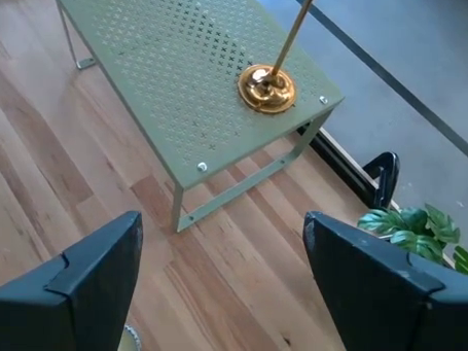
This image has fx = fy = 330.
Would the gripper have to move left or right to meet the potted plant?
right
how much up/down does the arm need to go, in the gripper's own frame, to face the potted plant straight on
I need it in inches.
5.6 down
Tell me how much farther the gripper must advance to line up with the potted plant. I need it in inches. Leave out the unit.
9.0
